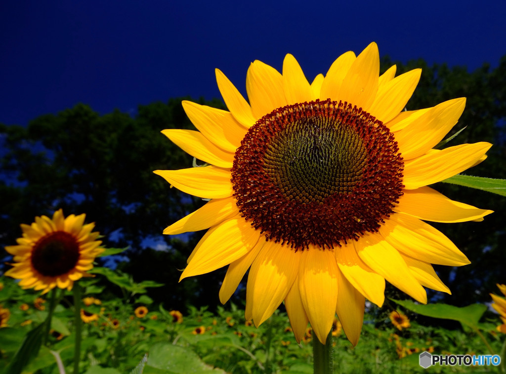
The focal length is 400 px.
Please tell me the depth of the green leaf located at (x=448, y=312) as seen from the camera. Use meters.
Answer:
0.27 m.
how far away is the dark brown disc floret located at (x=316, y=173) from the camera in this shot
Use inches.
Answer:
9 in.
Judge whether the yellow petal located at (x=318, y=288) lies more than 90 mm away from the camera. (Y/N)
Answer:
Y.
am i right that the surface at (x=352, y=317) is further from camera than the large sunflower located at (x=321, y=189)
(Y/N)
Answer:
N.
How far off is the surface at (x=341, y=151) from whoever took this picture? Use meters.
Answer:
0.25 m.
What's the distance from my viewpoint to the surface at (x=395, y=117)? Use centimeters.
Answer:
24 cm.
